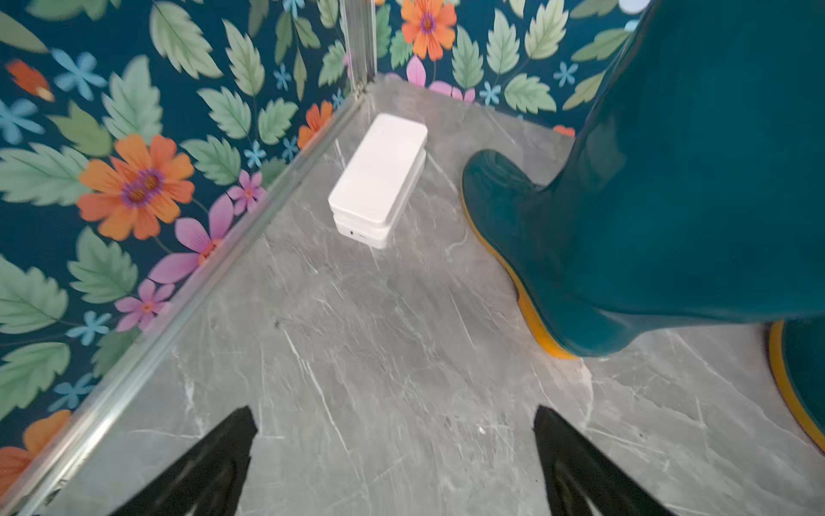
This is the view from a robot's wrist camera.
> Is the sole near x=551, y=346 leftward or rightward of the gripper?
right
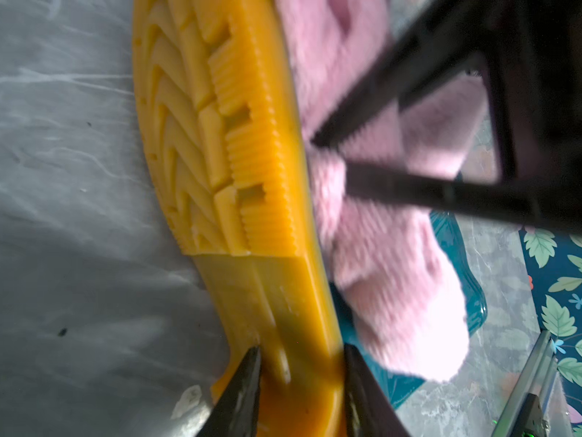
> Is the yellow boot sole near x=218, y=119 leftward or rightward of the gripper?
left
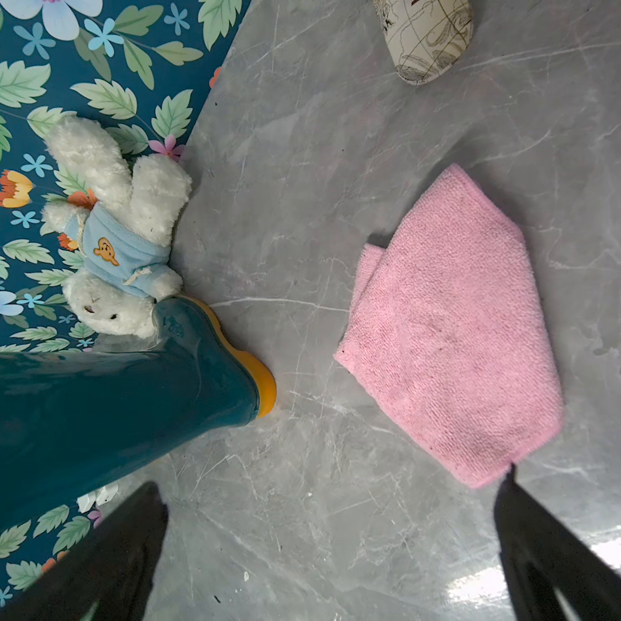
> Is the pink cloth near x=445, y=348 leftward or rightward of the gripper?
right
